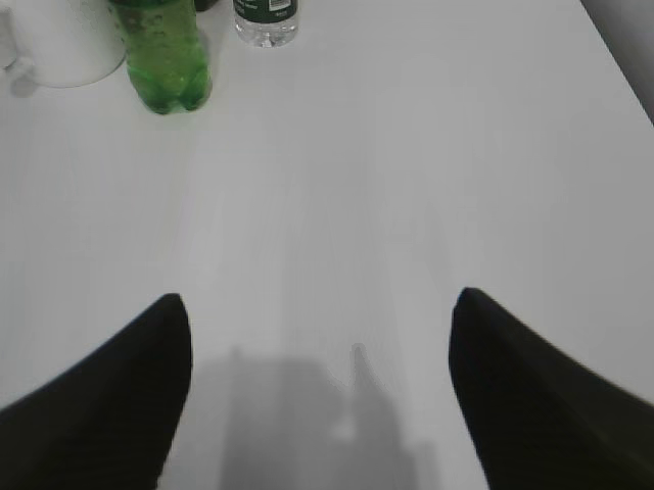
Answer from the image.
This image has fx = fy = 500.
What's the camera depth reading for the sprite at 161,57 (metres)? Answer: 0.349
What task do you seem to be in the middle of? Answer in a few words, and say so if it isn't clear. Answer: Not clear; perhaps reaching for tabletop items
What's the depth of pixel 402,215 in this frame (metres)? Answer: 0.342
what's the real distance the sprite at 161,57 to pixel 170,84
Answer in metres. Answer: 0.023
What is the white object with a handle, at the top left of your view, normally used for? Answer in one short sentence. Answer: It is normally used for drinking hot drinks such as coffee or tea.
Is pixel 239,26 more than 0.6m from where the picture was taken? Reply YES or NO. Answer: NO
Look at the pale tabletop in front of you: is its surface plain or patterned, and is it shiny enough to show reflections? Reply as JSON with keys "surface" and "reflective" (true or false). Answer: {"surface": "plain", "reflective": true}
